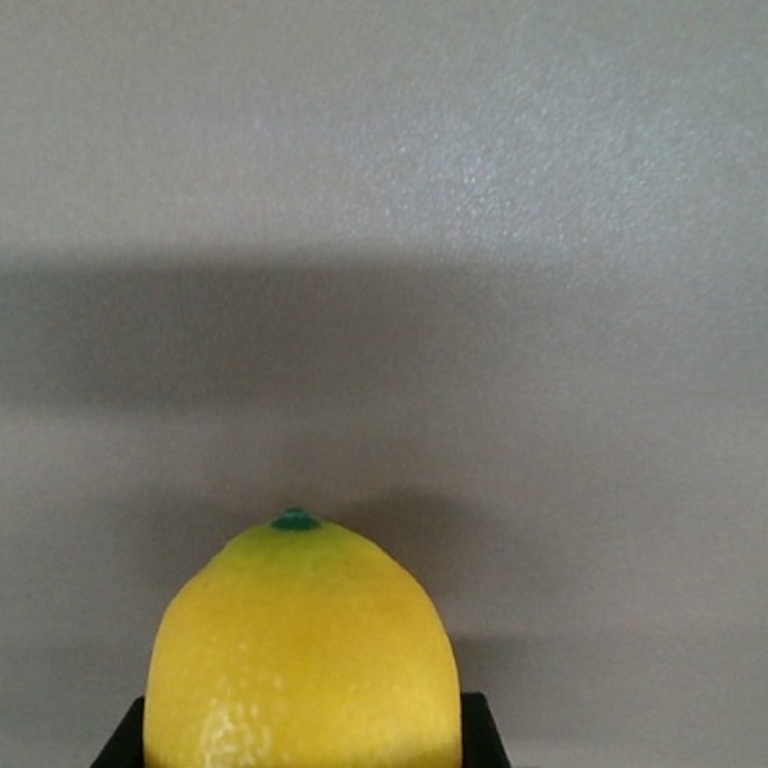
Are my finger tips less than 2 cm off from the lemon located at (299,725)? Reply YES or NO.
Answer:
NO.
